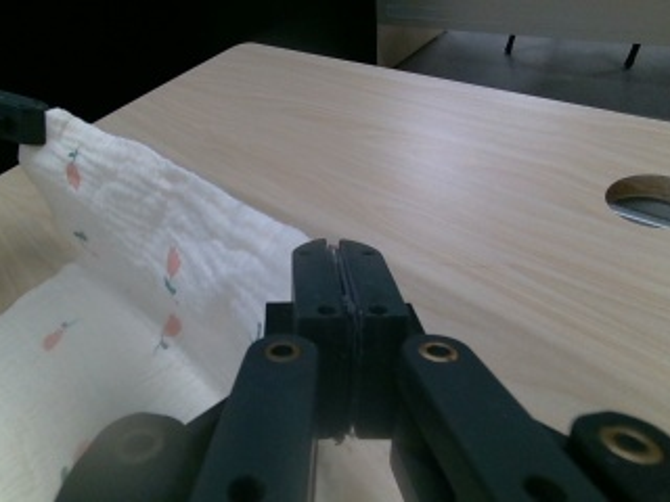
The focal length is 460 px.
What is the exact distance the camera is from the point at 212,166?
0.414 metres

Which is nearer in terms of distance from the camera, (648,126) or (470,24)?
(648,126)

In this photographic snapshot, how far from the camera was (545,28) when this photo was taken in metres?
1.331

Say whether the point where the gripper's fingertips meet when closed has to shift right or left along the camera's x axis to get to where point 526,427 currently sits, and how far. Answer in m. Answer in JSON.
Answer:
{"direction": "right", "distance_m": 0.024}

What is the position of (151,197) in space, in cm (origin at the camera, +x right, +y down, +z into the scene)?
(-9.1, -2.6, 21.8)

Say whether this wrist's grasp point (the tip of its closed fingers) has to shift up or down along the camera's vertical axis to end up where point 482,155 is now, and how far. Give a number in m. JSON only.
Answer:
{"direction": "up", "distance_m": 0.077}

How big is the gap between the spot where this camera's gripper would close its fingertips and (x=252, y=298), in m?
0.078

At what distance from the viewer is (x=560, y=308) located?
0.245 meters

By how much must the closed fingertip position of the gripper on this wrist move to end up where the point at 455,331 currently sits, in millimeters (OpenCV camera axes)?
(64, 36, 133)

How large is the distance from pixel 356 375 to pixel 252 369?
0.022 meters

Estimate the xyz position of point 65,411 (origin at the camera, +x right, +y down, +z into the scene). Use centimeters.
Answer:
(-15.6, 9.3, 24.9)

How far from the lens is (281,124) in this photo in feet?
1.469

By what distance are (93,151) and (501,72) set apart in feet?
5.792

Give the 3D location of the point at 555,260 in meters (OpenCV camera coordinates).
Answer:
(0.123, 0.005, 0.268)

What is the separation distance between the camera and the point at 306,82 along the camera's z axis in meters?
0.505

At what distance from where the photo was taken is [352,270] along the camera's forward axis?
0.094 m

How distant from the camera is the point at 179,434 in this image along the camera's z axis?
5.5cm

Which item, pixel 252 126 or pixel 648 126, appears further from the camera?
pixel 252 126

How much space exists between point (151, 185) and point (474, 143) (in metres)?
0.250

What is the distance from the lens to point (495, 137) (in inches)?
14.31

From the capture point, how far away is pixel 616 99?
145.6cm

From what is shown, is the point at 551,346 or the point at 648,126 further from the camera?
the point at 648,126

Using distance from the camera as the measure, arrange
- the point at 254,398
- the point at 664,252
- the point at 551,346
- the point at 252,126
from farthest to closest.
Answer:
the point at 252,126, the point at 664,252, the point at 551,346, the point at 254,398

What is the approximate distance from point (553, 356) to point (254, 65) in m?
0.499

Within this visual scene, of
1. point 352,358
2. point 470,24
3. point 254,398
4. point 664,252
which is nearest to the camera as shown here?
point 254,398

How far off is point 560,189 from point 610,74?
155.3 cm
